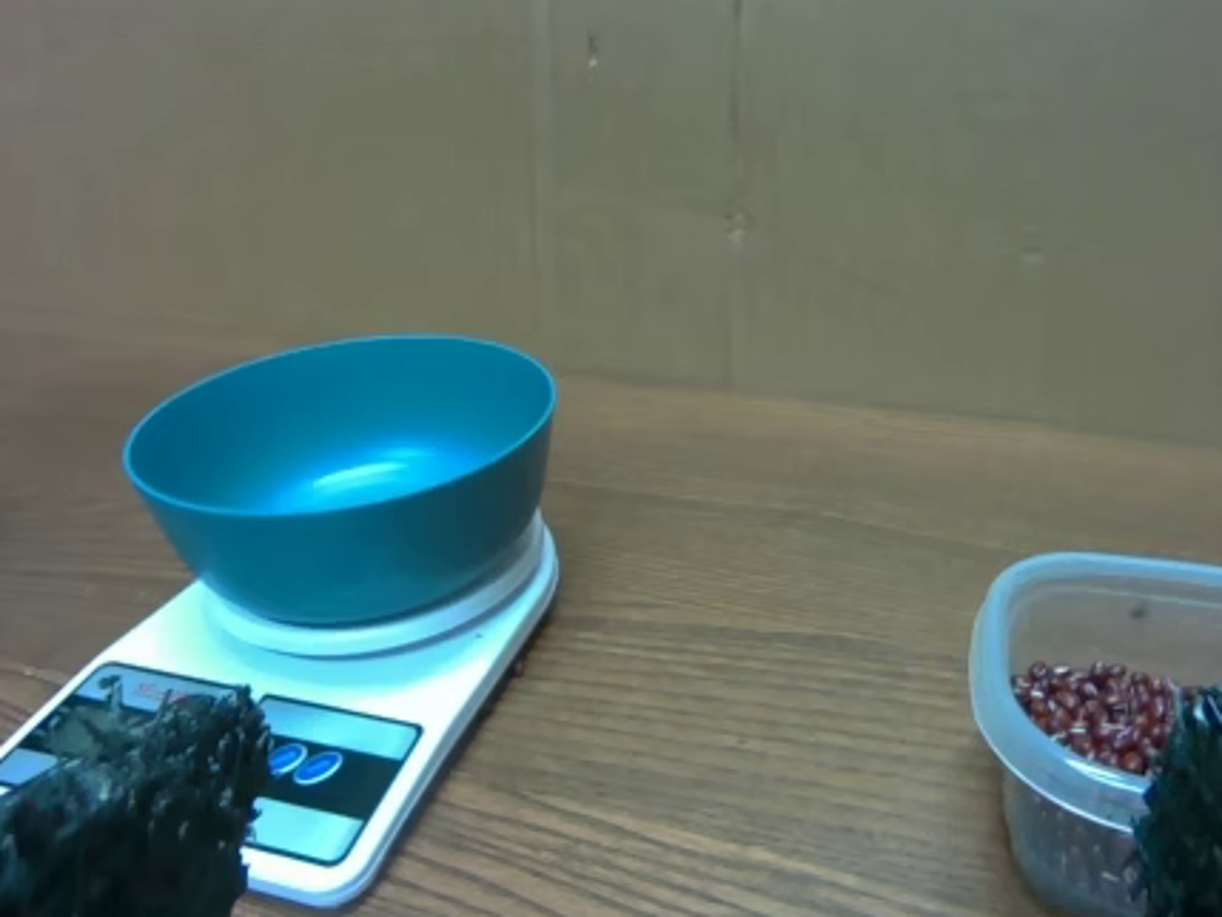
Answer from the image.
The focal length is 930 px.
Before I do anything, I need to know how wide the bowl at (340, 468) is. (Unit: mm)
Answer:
139 mm.
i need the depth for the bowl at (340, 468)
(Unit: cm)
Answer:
45 cm.
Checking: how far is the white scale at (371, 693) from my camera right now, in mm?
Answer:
342 mm.
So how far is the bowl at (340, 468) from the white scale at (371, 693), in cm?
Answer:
14 cm.
